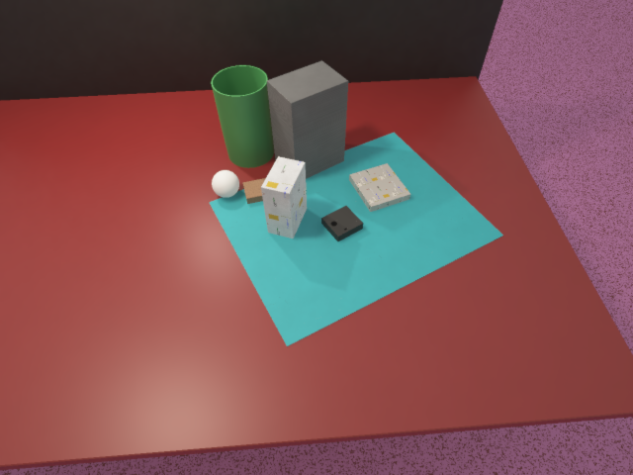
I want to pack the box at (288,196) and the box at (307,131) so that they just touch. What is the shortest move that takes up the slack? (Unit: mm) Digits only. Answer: 74
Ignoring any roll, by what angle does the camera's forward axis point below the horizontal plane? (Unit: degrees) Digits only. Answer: 52
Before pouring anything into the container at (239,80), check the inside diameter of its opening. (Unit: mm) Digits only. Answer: 126
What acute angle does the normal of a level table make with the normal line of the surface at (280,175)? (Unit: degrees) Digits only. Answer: 0
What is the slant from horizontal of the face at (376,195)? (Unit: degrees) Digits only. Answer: 0
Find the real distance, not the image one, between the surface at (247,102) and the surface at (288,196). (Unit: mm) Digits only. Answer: 270
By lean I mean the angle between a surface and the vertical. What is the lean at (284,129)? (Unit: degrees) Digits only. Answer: 0
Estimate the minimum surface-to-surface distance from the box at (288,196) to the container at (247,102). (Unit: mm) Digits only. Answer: 150
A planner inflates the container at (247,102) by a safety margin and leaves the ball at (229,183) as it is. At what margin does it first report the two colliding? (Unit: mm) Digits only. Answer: 68
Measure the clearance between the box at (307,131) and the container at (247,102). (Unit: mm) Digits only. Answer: 13
